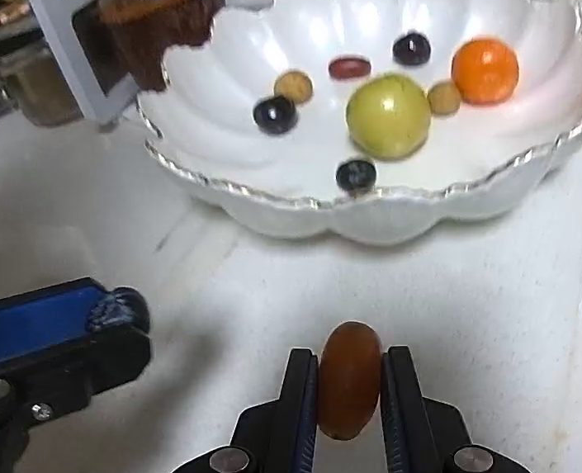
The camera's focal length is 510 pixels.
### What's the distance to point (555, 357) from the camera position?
0.193 m.

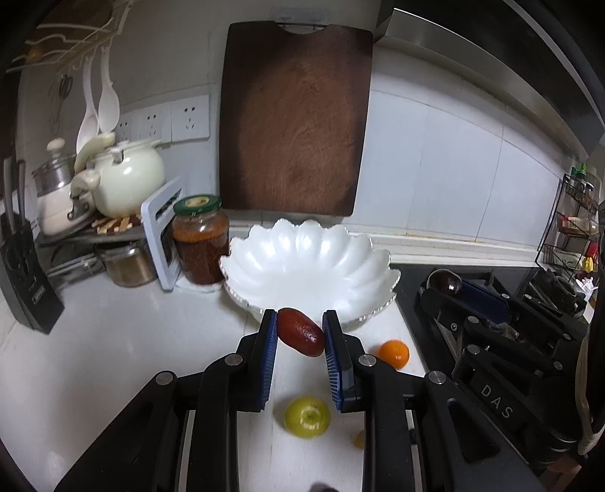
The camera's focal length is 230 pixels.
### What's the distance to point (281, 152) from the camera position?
0.394 m.

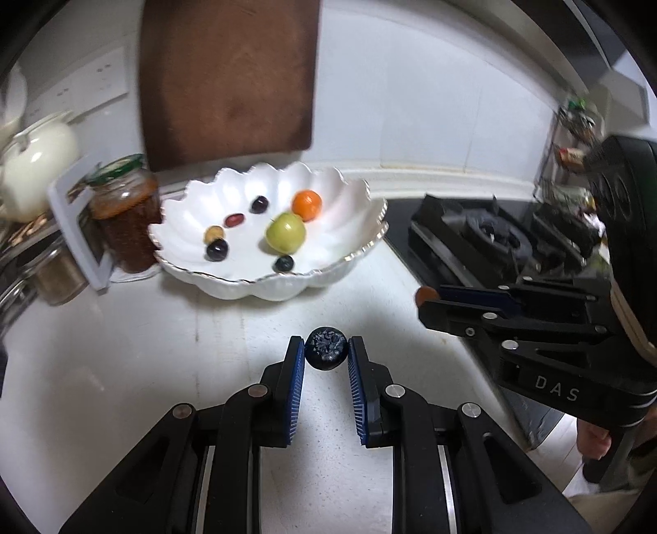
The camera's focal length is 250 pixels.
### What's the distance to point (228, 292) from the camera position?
0.205 m.

